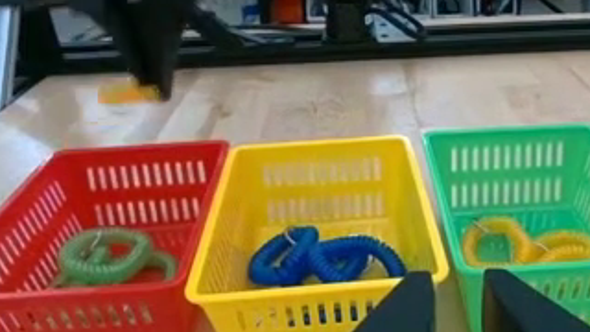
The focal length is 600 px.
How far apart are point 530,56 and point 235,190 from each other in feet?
1.508

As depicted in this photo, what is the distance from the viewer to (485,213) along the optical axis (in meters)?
0.373

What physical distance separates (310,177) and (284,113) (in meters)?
0.205

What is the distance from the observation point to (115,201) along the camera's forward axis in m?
0.405

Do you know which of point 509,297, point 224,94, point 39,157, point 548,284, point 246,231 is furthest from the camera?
point 224,94

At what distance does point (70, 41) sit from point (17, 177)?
1.073 ft

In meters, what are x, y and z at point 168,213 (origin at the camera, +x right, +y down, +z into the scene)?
(-0.079, 0.031, 0.404)

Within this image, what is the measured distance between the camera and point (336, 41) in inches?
28.00

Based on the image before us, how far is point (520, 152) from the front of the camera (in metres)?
0.365

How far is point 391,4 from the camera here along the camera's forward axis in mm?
712

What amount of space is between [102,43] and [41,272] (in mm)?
479

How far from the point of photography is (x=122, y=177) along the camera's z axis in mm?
401

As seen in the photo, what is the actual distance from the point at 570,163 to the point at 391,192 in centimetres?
11.7

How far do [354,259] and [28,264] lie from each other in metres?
0.176

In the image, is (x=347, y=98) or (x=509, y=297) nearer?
(x=509, y=297)

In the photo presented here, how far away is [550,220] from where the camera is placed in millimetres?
362

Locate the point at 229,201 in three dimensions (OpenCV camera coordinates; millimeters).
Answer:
(-34, 20, 337)

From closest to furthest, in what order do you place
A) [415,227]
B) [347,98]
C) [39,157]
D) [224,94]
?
[415,227] → [39,157] → [347,98] → [224,94]

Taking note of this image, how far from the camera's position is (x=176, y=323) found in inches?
11.06

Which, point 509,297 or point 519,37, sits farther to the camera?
point 519,37

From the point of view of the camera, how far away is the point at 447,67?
0.657 meters

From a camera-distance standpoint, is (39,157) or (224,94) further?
(224,94)

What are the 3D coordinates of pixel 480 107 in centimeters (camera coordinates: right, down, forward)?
(17.4, -5.5, 54.6)
